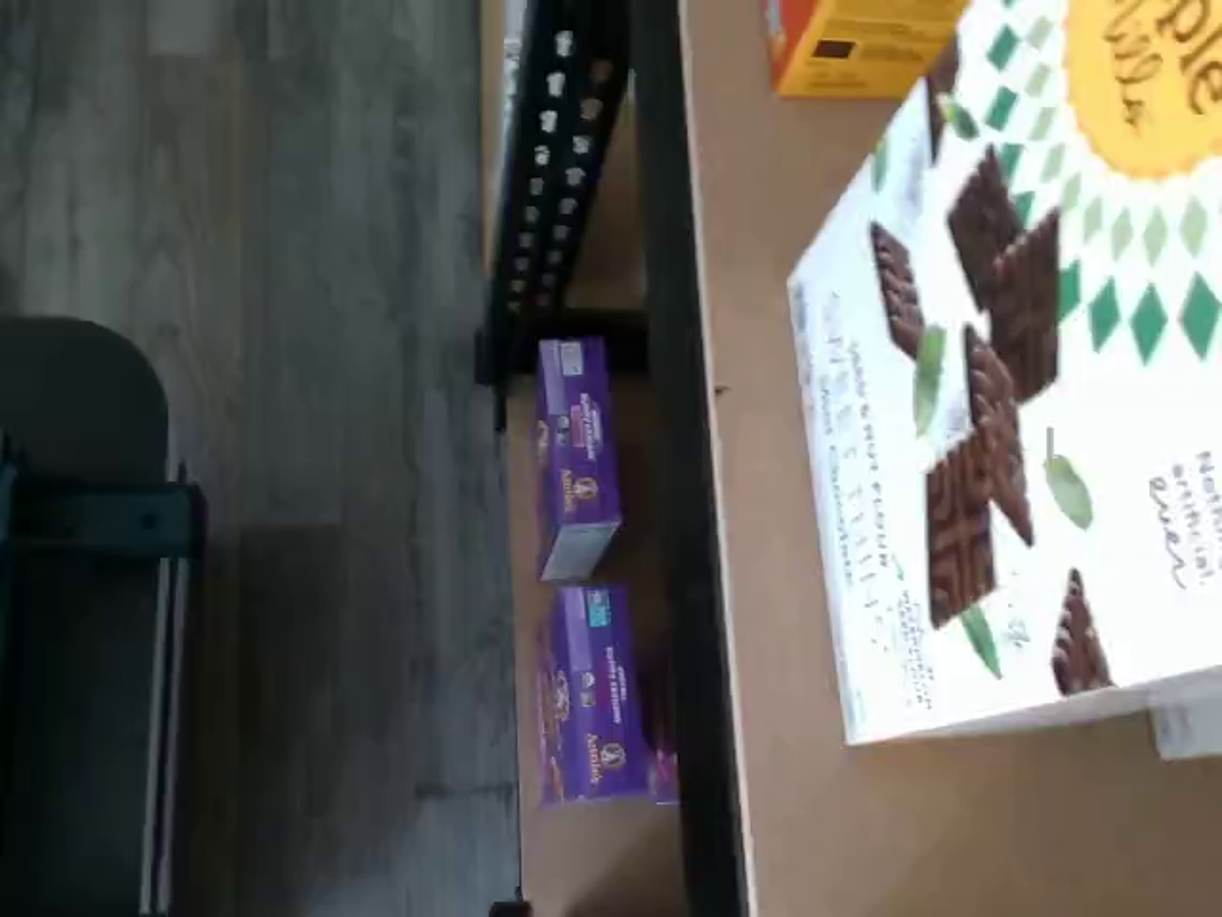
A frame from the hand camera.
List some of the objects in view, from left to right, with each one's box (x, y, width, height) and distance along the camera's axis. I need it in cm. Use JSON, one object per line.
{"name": "black metal shelf frame", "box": [477, 0, 271, 917], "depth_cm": 63.4}
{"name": "purple box", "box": [538, 338, 83, 243], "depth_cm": 78.0}
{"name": "purple box", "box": [538, 586, 113, 218], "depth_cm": 73.3}
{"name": "yellow orange box", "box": [762, 0, 204, 97], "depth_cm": 34.7}

